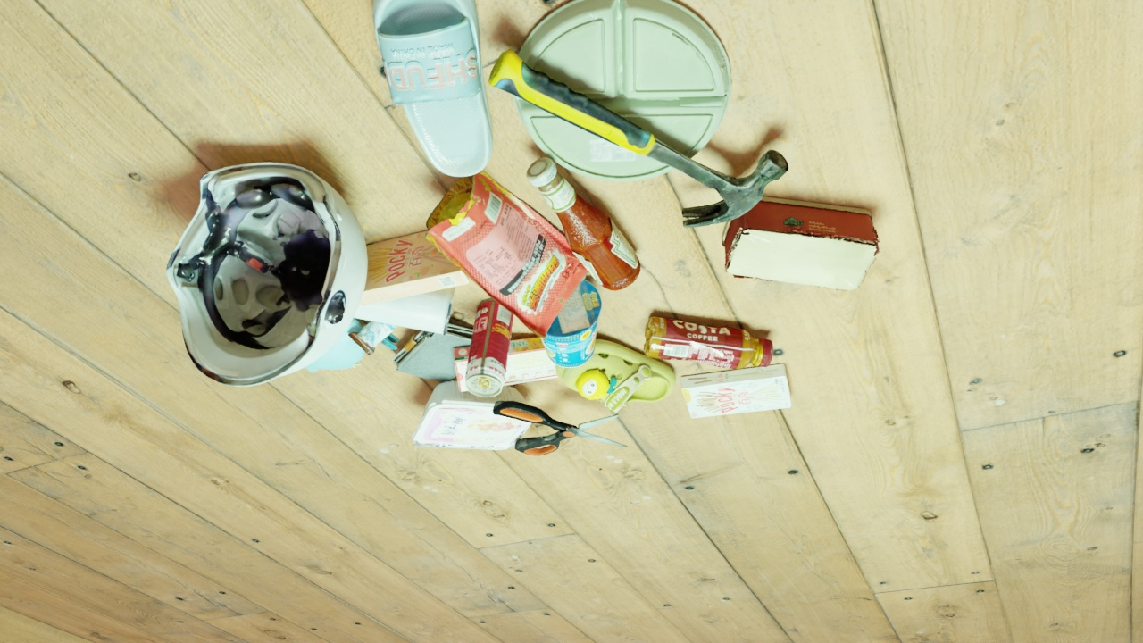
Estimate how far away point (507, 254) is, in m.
0.961
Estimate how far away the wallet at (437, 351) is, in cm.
121.2
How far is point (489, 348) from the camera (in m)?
1.092
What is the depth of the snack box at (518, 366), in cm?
120.4
